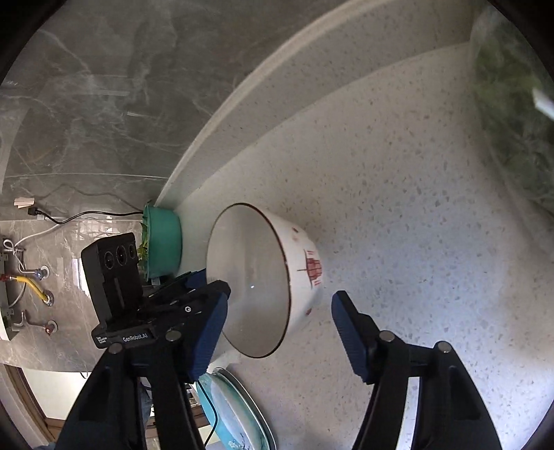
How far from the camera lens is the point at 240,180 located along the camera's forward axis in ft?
0.85

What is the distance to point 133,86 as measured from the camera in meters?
0.14

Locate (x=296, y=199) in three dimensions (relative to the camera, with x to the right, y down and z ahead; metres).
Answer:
(0.017, -0.036, 0.188)

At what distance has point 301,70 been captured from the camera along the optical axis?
14.5cm

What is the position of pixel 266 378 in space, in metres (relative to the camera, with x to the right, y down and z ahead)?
(-0.013, 0.168, 0.217)

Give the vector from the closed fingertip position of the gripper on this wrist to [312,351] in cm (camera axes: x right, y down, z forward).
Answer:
(3.0, 6.4, 4.0)

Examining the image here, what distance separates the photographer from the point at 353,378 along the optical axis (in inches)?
5.32

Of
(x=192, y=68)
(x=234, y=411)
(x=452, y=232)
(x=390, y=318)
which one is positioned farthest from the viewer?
(x=234, y=411)

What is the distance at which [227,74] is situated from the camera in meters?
0.16

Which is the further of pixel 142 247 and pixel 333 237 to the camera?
pixel 142 247

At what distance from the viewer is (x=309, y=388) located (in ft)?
0.55

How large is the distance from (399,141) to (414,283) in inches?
3.65

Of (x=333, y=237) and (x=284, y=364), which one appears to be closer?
(x=333, y=237)

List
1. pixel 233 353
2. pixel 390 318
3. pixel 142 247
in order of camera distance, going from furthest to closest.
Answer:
pixel 142 247
pixel 233 353
pixel 390 318

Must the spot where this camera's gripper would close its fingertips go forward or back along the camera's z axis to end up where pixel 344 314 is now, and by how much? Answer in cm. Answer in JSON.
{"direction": "back", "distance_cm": 3.4}

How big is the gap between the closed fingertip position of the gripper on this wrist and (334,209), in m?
0.08

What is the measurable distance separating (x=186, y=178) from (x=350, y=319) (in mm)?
366

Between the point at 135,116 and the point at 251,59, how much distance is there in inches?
6.42

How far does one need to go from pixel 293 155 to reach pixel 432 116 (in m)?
0.13

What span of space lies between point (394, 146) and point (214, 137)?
21.7 centimetres

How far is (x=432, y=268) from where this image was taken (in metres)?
0.10

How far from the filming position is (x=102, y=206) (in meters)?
0.45

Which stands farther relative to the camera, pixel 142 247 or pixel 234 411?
pixel 142 247

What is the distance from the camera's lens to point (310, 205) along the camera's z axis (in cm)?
17.5

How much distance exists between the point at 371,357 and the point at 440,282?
0.07 m

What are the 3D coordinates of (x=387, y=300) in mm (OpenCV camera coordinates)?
(72, 40, 123)

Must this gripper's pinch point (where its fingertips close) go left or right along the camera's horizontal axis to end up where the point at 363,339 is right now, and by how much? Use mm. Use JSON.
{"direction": "right", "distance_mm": 34}
